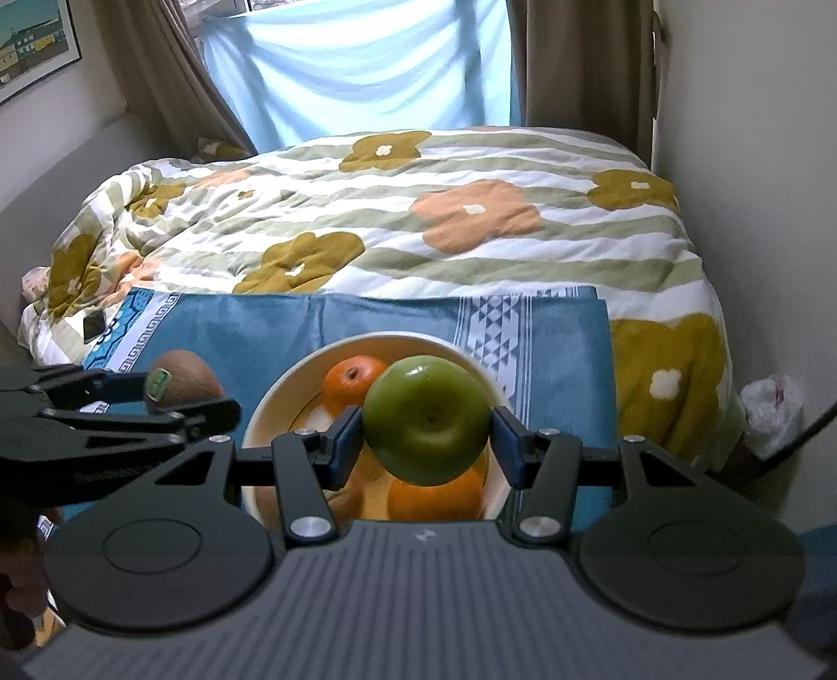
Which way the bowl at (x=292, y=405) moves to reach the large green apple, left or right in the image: right.
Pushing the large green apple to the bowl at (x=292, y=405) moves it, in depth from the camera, farther
